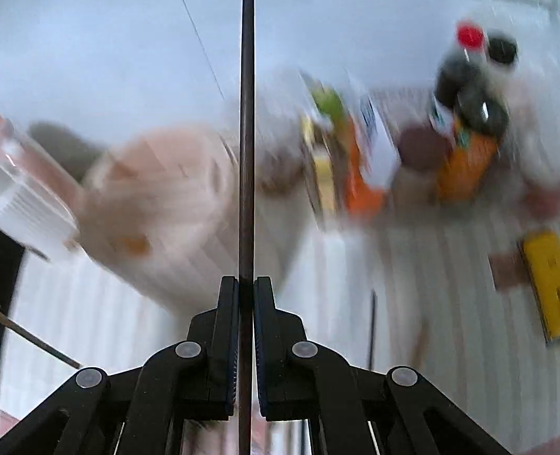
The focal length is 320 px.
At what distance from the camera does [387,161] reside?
25.4cm

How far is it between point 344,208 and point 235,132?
7.20 inches

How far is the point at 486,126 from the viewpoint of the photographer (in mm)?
265

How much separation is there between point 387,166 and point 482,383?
0.951 ft

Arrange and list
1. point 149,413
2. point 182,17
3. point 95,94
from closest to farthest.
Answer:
point 149,413
point 182,17
point 95,94

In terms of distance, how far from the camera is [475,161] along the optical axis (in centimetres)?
32.3

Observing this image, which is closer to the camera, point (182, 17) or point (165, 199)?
point (165, 199)

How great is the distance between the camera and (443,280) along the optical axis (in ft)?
1.22

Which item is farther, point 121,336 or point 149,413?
point 121,336

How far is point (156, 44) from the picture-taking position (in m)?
0.30

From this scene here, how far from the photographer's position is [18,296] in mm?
426

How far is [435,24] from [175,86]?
32.3 centimetres

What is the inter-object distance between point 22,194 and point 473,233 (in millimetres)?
611

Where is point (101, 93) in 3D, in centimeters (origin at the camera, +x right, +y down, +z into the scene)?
(-23.6, -17.9, 35.8)

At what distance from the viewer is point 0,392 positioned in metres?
0.34

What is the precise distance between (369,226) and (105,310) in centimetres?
38.2

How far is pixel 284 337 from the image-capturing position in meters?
0.09

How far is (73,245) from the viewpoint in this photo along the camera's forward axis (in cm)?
42.7

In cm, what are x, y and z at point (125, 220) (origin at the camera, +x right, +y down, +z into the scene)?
(-11.0, -0.4, 21.3)

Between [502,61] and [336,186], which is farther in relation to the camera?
[336,186]

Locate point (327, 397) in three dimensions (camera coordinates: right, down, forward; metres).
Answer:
(0.011, 0.038, 0.065)

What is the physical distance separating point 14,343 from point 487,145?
28.70 inches

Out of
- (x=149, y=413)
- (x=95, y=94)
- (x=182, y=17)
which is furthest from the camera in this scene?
(x=95, y=94)
